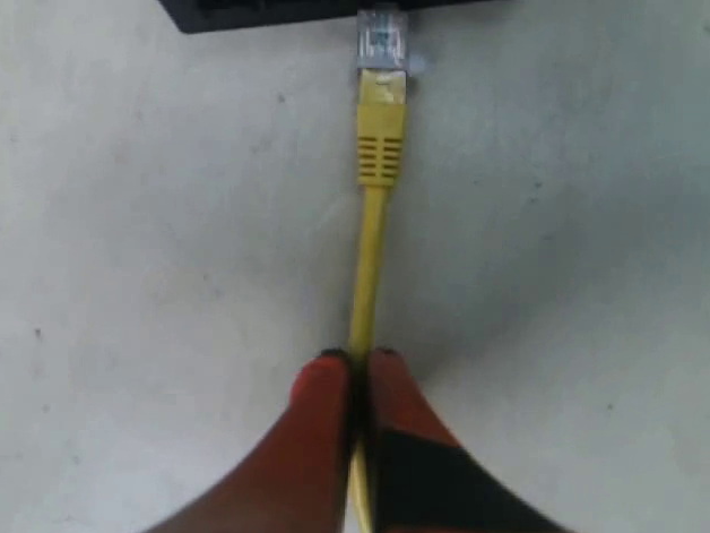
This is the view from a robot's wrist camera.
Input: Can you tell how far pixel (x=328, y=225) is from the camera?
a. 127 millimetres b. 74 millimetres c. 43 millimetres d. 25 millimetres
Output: a
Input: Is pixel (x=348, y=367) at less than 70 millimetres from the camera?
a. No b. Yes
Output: a
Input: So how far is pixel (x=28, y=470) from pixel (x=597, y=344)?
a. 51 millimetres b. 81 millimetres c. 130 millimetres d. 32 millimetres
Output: c
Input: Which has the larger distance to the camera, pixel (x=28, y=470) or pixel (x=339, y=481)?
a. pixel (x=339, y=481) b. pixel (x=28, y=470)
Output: b
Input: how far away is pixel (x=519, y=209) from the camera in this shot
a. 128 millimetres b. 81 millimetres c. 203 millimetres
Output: a
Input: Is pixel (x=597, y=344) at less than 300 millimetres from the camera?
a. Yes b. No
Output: a
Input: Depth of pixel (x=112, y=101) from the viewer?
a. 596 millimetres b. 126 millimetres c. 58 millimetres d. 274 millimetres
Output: b
